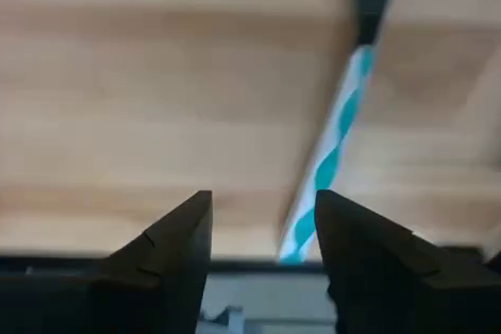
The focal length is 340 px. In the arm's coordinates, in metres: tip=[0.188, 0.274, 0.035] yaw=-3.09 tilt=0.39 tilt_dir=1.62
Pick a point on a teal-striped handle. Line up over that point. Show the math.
Teal-striped handle: pixel (324, 168)
Spot straight below the gripper: (256, 123)
Error right in the image ≈ 0.032 m
Error up in the image ≈ -0.023 m
Image right, in the arm's axes = (cos(yaw), sin(yaw)) = (cos(-3.09), sin(-3.09)) = (-0.999, -0.052)
Image up, in the arm's axes = (-sin(yaw), cos(yaw)) = (0.052, -0.999)
Move = error right × image right + error up × image up = 0.032 × (-0.999, -0.052) + (-0.023) × (0.052, -0.999) = (-0.033, 0.021) m
Goal = tip + move = (0.188, 0.274) + (-0.033, 0.021) = (0.155, 0.295) m
Length of the move = √((-0.033)² + 0.021²) = 0.039 m
Lined up already (within 0.02 m)? 0.039 ≥ 0.02, so no
